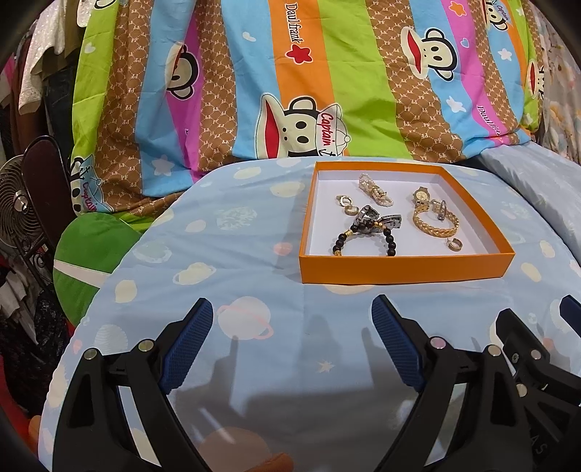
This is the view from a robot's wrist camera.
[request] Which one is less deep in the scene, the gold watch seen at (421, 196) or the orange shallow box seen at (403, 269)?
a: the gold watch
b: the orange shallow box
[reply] b
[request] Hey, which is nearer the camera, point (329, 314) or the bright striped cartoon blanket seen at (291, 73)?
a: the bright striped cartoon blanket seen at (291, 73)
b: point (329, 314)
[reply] b
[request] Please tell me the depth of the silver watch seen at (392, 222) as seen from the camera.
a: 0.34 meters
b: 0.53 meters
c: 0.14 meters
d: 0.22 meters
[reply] d
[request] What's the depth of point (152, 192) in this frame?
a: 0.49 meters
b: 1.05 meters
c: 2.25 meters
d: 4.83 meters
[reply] a
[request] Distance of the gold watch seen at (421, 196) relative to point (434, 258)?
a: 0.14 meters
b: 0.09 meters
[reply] a
